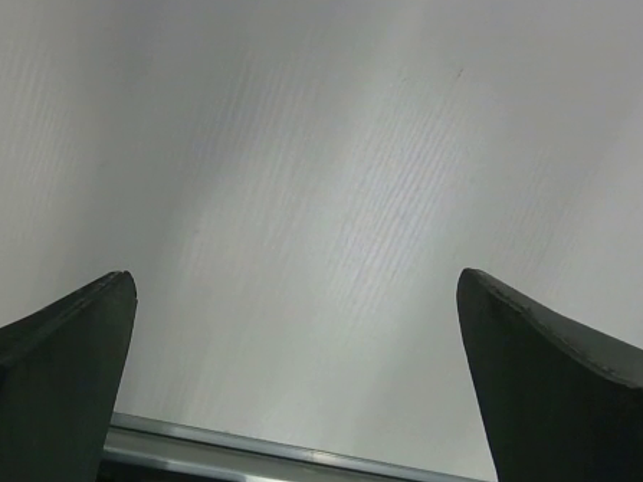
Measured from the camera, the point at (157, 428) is 37 centimetres away.
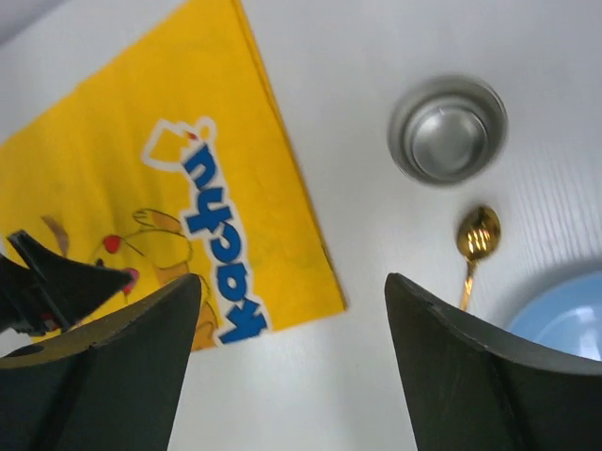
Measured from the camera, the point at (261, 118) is 40 centimetres away.
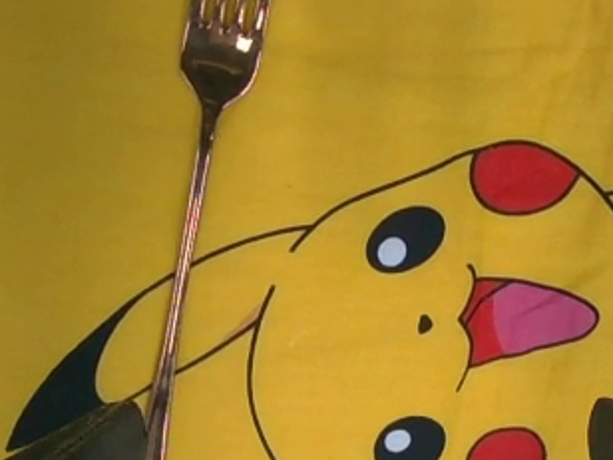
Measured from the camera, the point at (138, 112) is 25 centimetres away.
